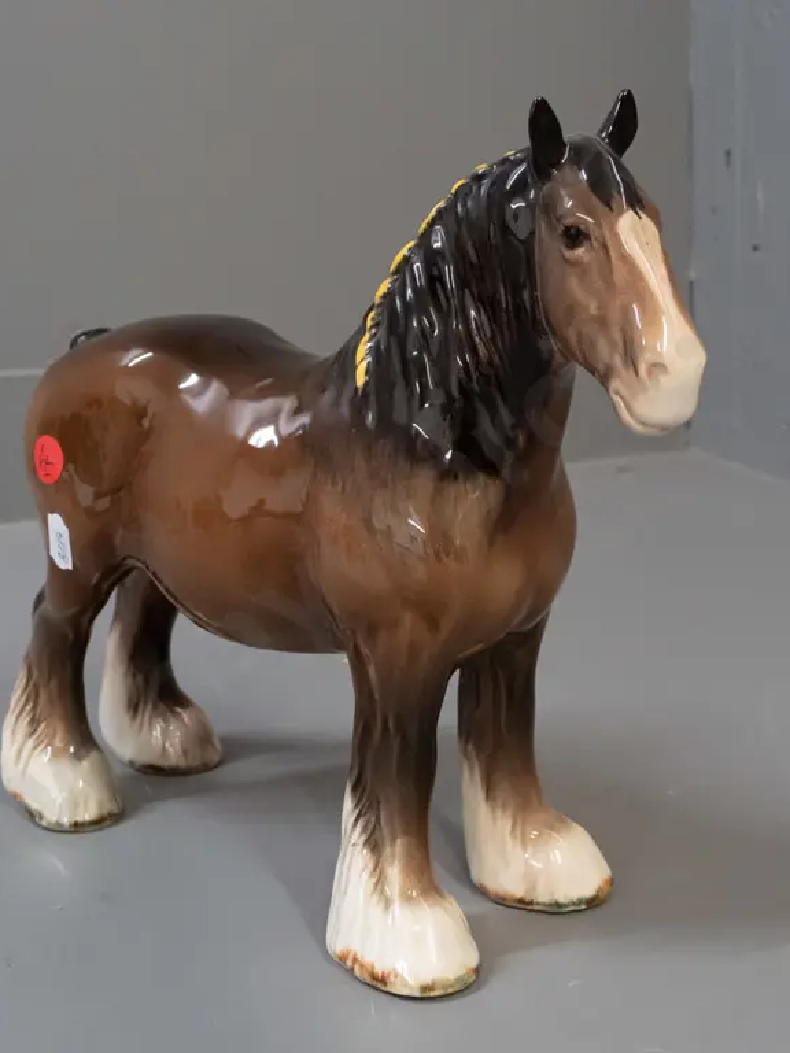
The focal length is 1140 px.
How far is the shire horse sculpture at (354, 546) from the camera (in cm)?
43.7
